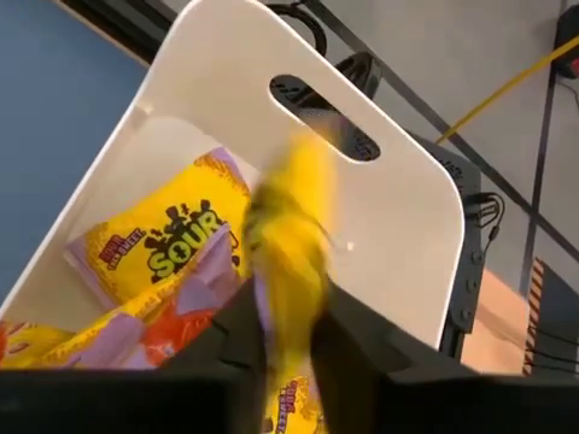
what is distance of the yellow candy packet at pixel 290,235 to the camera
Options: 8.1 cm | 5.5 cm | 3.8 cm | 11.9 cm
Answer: 8.1 cm
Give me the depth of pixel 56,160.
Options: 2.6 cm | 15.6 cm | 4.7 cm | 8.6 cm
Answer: 15.6 cm
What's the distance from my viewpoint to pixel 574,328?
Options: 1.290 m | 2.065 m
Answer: 2.065 m
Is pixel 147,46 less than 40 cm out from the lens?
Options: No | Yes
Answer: Yes
